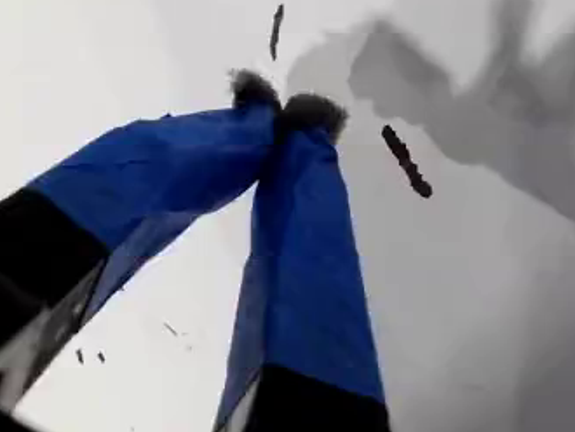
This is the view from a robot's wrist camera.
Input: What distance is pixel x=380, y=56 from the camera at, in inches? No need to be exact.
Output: I'd estimate 7 inches.
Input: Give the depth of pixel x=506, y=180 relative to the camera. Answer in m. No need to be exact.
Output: 0.16 meters or so.
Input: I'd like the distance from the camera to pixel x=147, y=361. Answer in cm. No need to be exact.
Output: The camera is 24 centimeters from pixel x=147, y=361.
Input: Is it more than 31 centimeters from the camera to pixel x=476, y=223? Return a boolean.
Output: false
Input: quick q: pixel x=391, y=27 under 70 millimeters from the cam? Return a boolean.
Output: false
